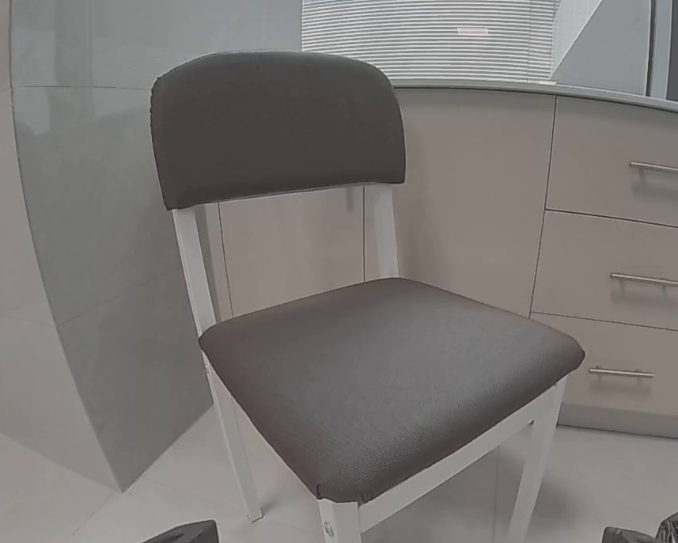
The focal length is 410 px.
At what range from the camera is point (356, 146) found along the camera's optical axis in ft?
2.086

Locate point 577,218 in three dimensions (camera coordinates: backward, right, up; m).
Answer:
(-0.727, 0.466, 0.116)

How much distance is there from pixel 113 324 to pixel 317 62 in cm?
61.9

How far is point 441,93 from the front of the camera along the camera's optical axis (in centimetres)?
75.8

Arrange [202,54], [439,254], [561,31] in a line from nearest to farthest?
1. [439,254]
2. [202,54]
3. [561,31]

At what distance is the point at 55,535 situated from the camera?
0.658 m

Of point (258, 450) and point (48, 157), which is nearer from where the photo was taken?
point (48, 157)

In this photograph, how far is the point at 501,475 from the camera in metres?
0.781

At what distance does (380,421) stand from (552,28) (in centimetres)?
134.2

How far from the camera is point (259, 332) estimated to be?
51.4cm

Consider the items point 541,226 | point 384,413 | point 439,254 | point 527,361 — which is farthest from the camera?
point 439,254

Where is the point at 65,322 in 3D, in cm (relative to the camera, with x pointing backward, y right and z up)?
(-67.9, -49.9, -7.8)

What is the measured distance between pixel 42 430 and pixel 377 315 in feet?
2.874

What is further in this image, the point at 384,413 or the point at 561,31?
the point at 561,31

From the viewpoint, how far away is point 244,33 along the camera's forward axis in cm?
111.0

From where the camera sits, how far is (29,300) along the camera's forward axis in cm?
66.6

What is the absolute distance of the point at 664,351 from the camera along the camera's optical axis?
2.361ft

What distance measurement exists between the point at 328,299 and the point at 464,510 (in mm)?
510

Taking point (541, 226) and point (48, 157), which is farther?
point (541, 226)

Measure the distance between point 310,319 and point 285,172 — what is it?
0.209 m

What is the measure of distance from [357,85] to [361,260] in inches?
16.01

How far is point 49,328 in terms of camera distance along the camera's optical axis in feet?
2.185

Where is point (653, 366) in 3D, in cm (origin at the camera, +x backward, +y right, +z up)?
(-73.9, 70.4, -19.9)
